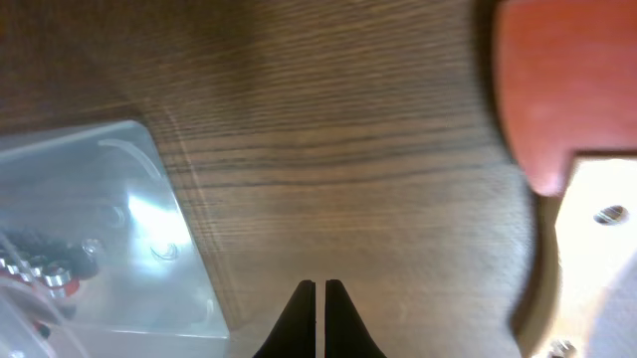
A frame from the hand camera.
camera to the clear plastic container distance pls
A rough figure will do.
About 226 mm

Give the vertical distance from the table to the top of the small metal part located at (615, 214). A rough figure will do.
About 16 mm

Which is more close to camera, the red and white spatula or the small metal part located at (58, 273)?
The red and white spatula

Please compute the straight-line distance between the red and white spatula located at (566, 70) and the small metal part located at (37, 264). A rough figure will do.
About 343 mm

